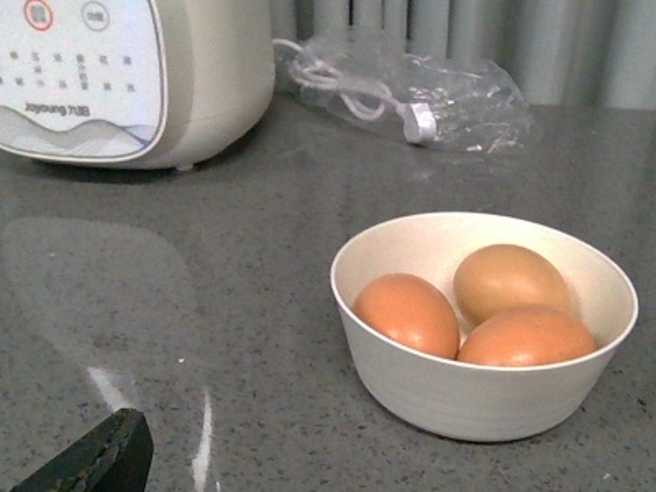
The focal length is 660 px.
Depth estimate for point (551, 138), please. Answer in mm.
About 567mm.
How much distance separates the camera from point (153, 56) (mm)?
About 407mm.
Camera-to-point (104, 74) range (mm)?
About 415mm.
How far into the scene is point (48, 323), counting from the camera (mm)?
About 313mm.
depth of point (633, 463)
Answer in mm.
About 230mm.
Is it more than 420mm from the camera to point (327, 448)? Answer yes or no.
No.
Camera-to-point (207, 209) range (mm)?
About 430mm.
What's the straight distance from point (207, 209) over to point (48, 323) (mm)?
About 143mm.
